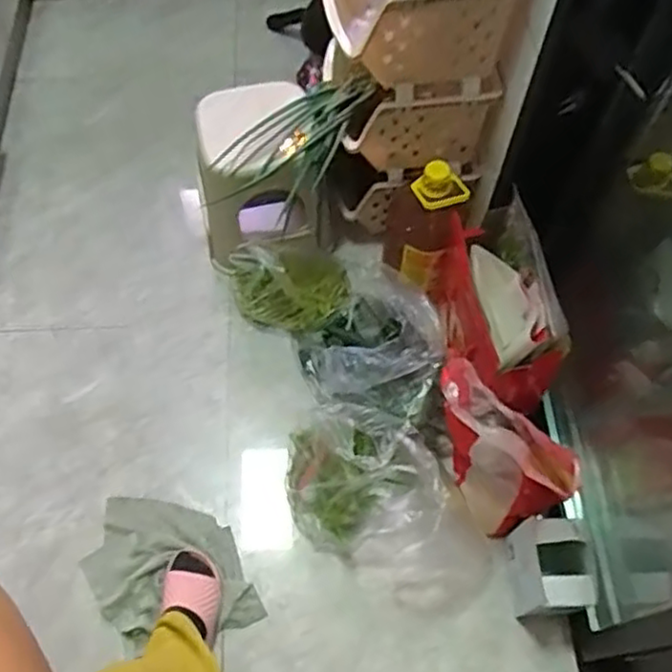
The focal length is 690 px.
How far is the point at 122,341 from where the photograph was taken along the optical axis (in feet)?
4.69

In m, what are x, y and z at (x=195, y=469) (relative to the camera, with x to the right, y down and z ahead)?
(-0.278, 0.265, 1.337)

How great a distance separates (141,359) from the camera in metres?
1.40

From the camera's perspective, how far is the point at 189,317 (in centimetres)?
141.1

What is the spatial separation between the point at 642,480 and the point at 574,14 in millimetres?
768

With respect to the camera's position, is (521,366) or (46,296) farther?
(46,296)

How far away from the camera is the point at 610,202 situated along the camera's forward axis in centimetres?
122.5

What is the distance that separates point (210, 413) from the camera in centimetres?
138.4

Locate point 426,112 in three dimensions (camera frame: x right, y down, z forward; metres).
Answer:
(0.171, -0.423, 1.329)

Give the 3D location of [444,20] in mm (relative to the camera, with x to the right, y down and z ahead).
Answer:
(178, -517, 1160)

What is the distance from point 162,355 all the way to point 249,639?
0.58 metres

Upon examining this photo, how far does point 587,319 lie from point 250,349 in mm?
682

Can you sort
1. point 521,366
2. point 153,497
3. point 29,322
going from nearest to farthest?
point 521,366 → point 153,497 → point 29,322

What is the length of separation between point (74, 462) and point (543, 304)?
0.95m

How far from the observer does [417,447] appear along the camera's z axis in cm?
125.6

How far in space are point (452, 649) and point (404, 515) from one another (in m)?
0.25

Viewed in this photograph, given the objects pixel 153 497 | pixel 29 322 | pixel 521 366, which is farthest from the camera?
pixel 29 322

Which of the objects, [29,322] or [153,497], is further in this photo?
[29,322]

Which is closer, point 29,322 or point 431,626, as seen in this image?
point 431,626

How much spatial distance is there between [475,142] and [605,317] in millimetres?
434

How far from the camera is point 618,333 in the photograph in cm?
132.1

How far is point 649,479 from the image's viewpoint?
1.22m

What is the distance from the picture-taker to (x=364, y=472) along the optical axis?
1194 mm
